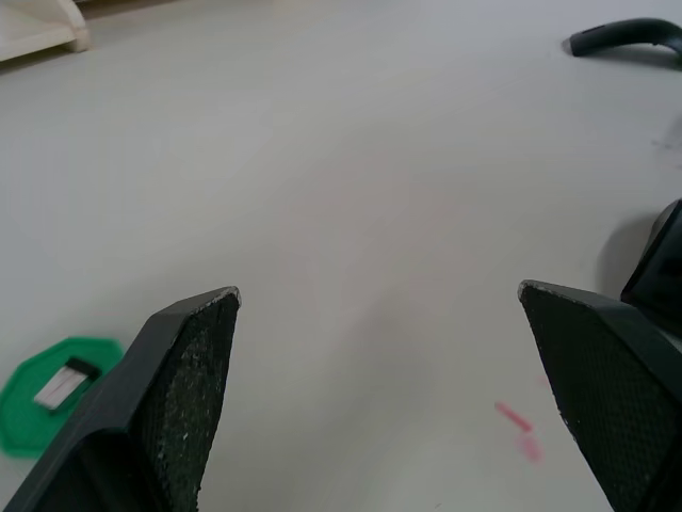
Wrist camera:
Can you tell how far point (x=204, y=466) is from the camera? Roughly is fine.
74 mm
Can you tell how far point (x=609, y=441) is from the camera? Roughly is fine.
70 mm
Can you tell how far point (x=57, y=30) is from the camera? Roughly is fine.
372 mm
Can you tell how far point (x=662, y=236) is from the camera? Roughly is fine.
190 mm
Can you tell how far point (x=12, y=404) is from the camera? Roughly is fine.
151 mm
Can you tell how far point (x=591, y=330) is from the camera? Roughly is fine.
74 mm
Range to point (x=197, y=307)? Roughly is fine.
79 mm
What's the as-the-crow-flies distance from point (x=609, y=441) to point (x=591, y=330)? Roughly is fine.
19 mm
